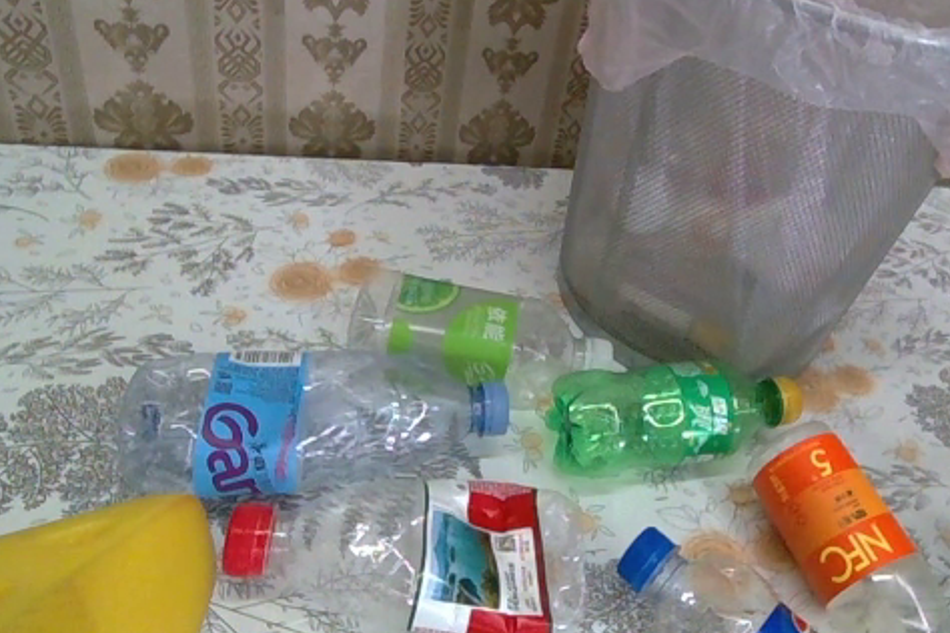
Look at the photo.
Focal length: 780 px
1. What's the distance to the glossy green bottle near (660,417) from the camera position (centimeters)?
about 44.7 cm
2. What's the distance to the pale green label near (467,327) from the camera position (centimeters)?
about 46.3 cm
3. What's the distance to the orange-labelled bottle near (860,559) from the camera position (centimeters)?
about 39.6 cm
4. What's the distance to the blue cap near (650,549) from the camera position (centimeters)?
about 38.6 cm
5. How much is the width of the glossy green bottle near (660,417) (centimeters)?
about 5.6 cm
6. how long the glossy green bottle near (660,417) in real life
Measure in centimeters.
about 15.9 cm
